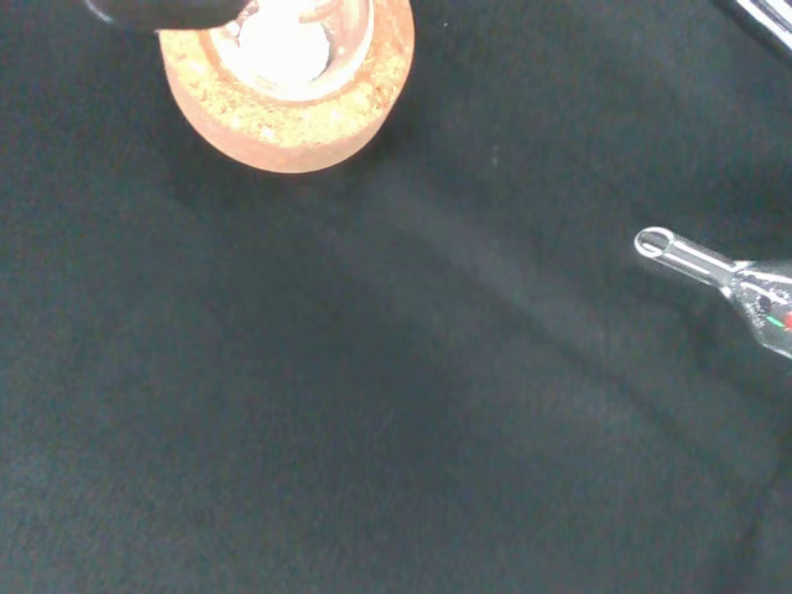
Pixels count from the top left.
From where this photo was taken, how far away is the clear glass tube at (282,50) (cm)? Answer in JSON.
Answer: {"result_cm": 23}
